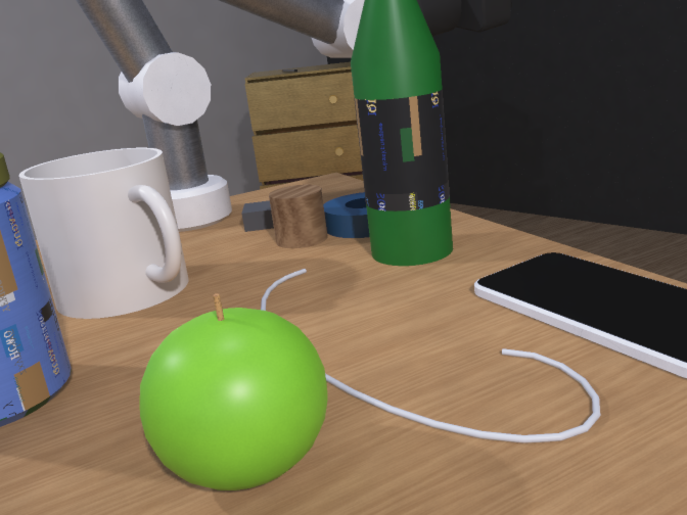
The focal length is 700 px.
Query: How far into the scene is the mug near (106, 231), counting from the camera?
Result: 44.6 cm
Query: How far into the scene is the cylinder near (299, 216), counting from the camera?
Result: 54.2 cm
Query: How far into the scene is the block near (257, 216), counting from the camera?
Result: 60.6 cm
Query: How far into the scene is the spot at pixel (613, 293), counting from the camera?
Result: 38.3 cm
